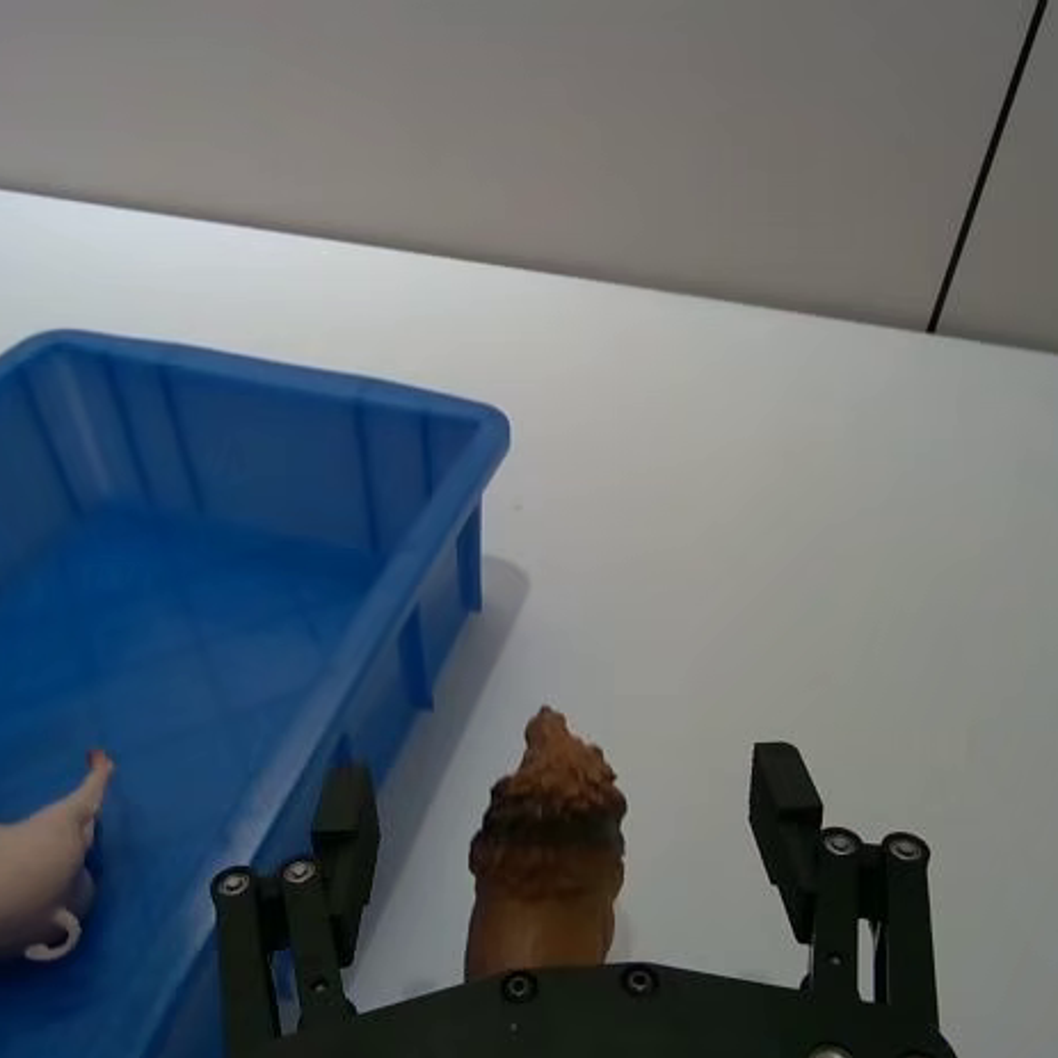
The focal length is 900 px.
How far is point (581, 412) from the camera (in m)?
0.423
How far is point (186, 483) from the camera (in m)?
0.341
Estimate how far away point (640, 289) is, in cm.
52.4
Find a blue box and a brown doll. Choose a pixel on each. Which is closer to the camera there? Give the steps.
Blue box: at (188, 560), depth ~ 33.2 cm
Brown doll: at (549, 839), depth ~ 18.6 cm
Comparison: 18.6 < 33.2
Answer: brown doll
